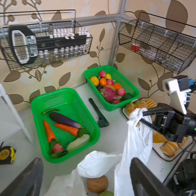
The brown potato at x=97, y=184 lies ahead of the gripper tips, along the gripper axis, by 0.196 m.
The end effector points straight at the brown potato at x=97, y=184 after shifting 0.042 m to the right and 0.387 m down.
